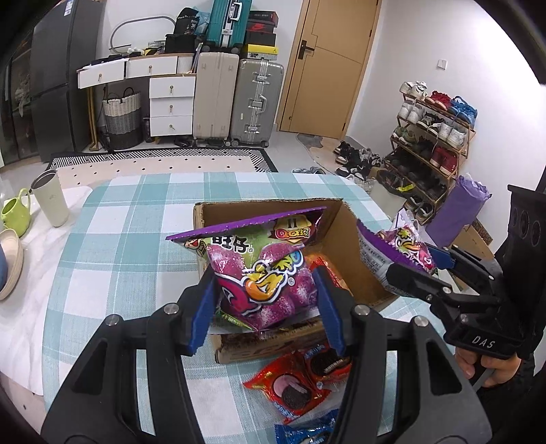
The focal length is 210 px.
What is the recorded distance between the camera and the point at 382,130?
2.515m

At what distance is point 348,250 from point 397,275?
191mm

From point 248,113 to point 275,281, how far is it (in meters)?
1.921

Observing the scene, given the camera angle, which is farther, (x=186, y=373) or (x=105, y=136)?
(x=105, y=136)

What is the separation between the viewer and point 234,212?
1.058 feet

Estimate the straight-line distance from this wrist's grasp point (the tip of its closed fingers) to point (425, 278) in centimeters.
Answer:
14.5

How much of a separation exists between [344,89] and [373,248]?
3348mm

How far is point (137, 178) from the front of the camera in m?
0.522

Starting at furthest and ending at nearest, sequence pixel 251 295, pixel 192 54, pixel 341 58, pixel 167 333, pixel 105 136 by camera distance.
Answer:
pixel 341 58
pixel 105 136
pixel 192 54
pixel 251 295
pixel 167 333

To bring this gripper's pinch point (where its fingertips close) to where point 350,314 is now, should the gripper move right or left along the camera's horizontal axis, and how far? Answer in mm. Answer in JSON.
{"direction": "right", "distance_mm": 35}

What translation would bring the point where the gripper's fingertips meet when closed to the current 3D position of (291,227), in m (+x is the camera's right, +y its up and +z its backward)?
(0.017, 0.026, -0.012)

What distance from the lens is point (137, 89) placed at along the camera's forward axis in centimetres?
157.4

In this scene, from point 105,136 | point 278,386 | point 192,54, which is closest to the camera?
point 278,386

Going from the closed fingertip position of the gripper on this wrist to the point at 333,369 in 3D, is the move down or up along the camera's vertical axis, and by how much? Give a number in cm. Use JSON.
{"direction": "down", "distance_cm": 16.9}

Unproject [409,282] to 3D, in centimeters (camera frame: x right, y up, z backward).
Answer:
(13.0, -6.3, -15.3)

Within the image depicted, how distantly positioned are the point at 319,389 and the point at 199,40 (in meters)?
2.200

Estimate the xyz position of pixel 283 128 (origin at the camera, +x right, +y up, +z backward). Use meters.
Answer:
(0.235, 1.231, -2.865)

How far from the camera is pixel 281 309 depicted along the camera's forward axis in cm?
11.1

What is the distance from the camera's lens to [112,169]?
139.8 centimetres

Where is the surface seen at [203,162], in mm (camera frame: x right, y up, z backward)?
(-504, 405, -1583)

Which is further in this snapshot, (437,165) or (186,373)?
(437,165)

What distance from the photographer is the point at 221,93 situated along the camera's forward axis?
1599mm

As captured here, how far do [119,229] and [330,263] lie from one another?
45.3 cm

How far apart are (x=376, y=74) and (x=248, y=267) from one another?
3.580m

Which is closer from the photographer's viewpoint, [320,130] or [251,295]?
[251,295]

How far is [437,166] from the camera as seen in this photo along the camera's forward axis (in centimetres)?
147.7

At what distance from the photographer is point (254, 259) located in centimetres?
12.3
